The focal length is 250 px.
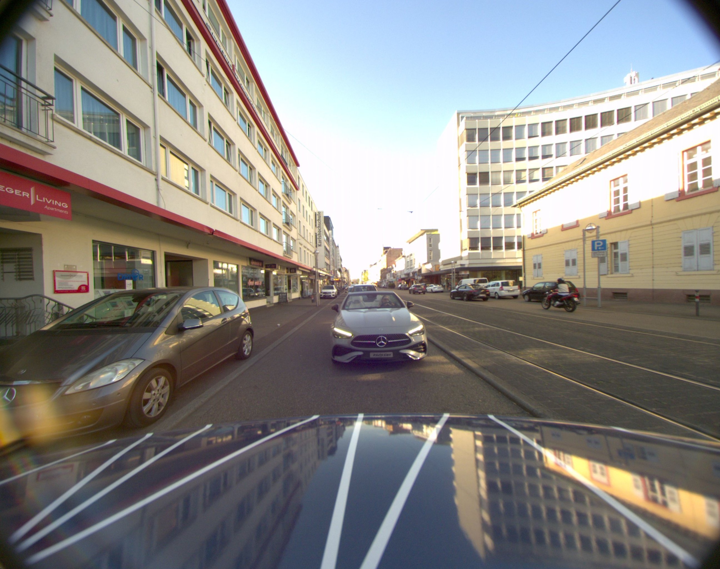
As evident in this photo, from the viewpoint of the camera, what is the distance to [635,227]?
1481cm

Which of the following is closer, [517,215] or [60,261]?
[60,261]

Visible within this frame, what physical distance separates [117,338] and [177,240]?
7079 millimetres

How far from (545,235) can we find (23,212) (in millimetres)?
27968

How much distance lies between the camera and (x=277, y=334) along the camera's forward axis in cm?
890

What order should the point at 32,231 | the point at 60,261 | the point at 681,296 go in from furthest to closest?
1. the point at 681,296
2. the point at 60,261
3. the point at 32,231

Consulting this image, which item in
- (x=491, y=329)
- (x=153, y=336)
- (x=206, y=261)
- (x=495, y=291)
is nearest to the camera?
(x=153, y=336)

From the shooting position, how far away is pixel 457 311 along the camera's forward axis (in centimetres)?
1339

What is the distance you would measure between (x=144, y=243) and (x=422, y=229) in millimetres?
59554

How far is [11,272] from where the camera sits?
5142mm

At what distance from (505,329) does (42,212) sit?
35.9 ft

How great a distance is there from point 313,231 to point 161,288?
33.3 metres

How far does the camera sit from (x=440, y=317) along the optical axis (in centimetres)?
1134

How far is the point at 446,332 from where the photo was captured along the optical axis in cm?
811

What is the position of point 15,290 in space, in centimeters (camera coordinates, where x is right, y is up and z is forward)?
(-708, -6, 518)

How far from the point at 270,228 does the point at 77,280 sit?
14.9 m

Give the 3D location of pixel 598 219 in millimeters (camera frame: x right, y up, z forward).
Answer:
(16029, 4596, 17079)

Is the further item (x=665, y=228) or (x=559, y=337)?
(x=665, y=228)

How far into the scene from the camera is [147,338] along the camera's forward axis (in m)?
3.12

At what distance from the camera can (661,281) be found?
1367 cm

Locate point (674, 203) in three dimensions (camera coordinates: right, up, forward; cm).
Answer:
(1616, 433, 1307)

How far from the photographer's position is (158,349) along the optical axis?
10.3 ft

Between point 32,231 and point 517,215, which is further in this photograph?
point 517,215
